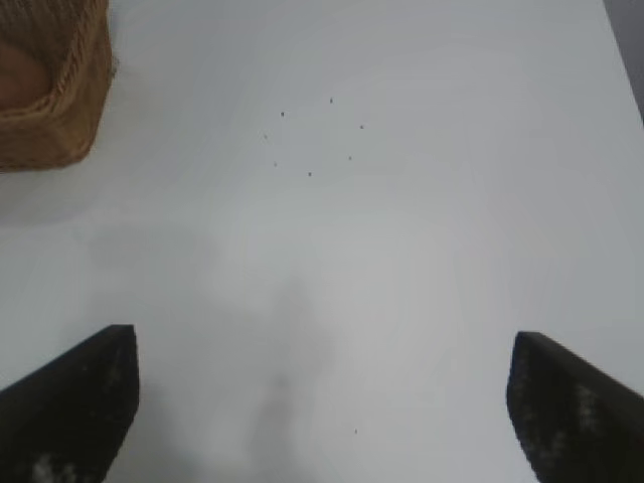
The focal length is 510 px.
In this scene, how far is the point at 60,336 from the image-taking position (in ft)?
1.291

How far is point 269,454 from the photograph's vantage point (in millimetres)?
337

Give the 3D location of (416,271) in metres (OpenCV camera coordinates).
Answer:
(0.076, 0.034, 0.433)

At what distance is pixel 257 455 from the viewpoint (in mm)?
337

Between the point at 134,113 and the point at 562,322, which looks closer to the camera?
the point at 562,322

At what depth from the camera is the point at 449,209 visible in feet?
1.563

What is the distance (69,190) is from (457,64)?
1.365 feet

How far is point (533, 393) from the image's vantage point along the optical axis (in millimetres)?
111

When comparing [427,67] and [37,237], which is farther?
[427,67]

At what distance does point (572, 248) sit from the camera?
0.441 meters

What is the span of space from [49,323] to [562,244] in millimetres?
424

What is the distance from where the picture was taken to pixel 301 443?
1.118 ft

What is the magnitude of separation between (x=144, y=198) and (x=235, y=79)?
0.166 metres

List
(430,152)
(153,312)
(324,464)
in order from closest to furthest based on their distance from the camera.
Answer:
(324,464)
(153,312)
(430,152)

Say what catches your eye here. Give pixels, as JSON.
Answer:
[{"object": "basket", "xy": [60, 111]}]

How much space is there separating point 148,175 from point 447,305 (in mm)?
289

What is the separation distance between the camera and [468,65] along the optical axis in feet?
1.879

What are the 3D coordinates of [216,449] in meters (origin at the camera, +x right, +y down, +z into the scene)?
(-0.071, 0.143, 0.340)
